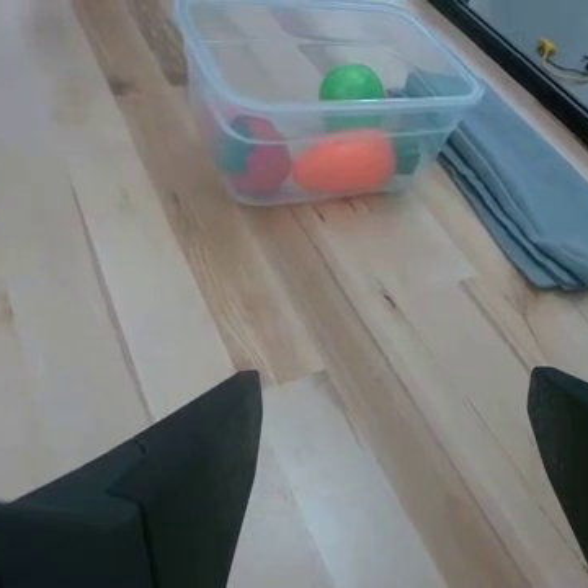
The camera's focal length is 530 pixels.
jaw tips to the cloth near (567,237) forward along the tool axis: 27.7cm
the cloth near (567,237) horizontal offset from tool tip: right 14.8cm
